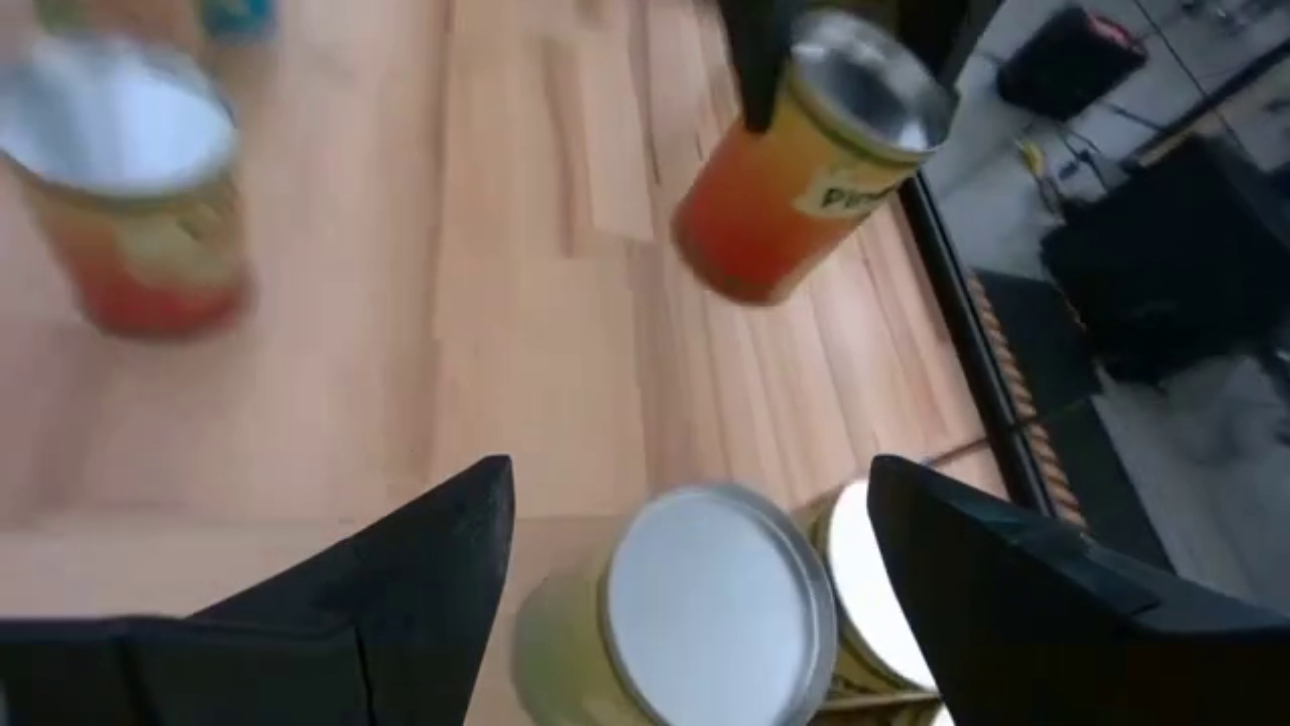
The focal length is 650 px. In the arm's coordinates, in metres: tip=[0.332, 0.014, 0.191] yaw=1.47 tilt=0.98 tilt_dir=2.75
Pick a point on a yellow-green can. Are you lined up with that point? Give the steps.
Yellow-green can: pixel (696, 608)
Where the gripper would land if lowered straight down: (473, 650)
Error right in the image ≈ 0.034 m
Error up in the image ≈ -0.006 m (measured parallel to the ground, though from here the point appears above the landing spot)
Image right, in the arm's axes = (cos(yaw), sin(yaw)) = (cos(1.47), sin(1.47)) = (0.101, 0.995)
Image up, in the arm's axes = (-sin(yaw), cos(yaw)) = (-0.995, 0.101)
Move = error right × image right + error up × image up = 0.034 × (0.101, 0.995) + (-0.006) × (-0.995, 0.101) = (0.009, 0.033) m
New position = tip + move = (0.332, 0.014) + (0.009, 0.033) = (0.341, 0.047) m
Distance to move = √(0.009² + 0.033²) = 0.034 m
Lined up (within 0.02 m)? 0.034 ≥ 0.02, so no
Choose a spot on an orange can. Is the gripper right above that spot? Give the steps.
Orange can: pixel (787, 170)
Where the gripper would land if lowered straight down: (473, 650)
Error right in the image ≈ 0.066 m
Error up in the image ≈ 0.147 m
Image right, in the arm's axes = (cos(yaw), sin(yaw)) = (cos(1.47), sin(1.47)) = (0.101, 0.995)
Image up, in the arm's axes = (-sin(yaw), cos(yaw)) = (-0.995, 0.101)
Move = error right × image right + error up × image up = 0.066 × (0.101, 0.995) + 0.147 × (-0.995, 0.101) = (-0.140, 0.081) m
New position = tip + move = (0.332, 0.014) + (-0.140, 0.081) = (0.192, 0.095) m
Distance to move = √((-0.140)² + 0.081²) = 0.162 m
Lined up (within 0.02 m)? 0.162 ≥ 0.02, so no
